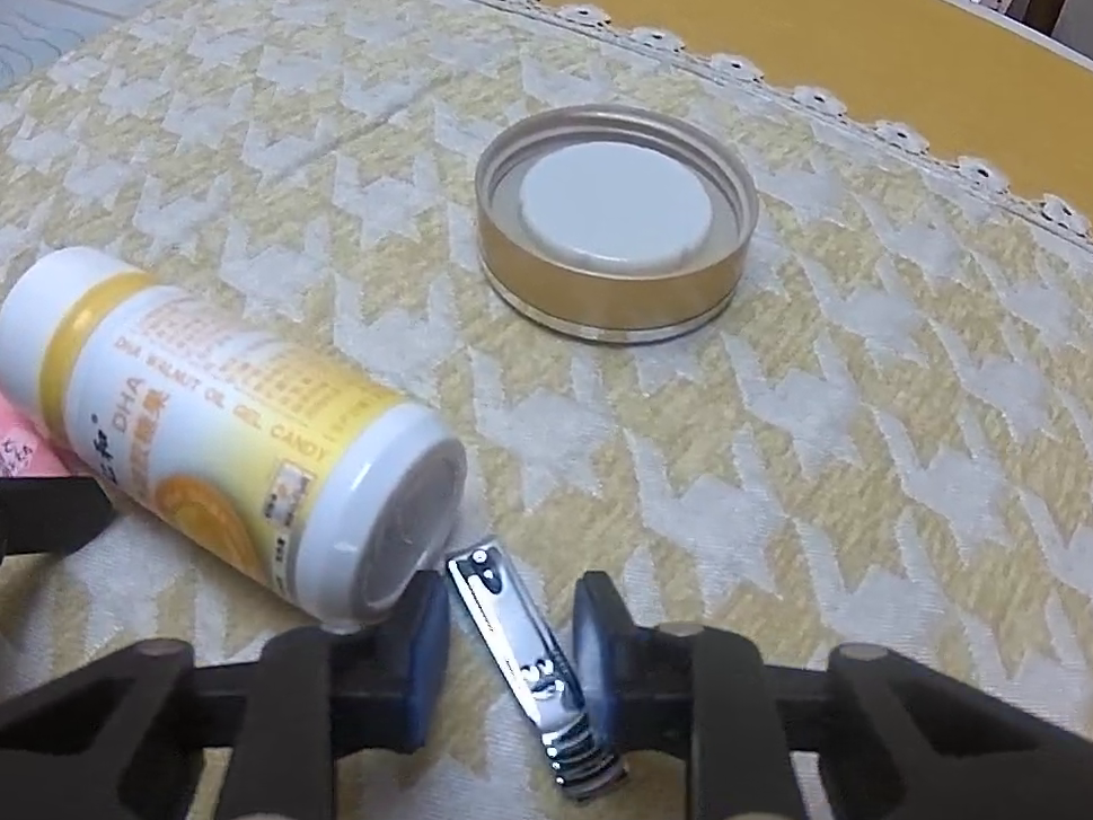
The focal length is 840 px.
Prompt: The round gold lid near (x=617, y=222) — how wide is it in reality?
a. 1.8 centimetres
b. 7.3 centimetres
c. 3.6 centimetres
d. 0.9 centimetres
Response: b

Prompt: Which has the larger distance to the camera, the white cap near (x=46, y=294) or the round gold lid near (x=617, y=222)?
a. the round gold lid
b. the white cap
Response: a

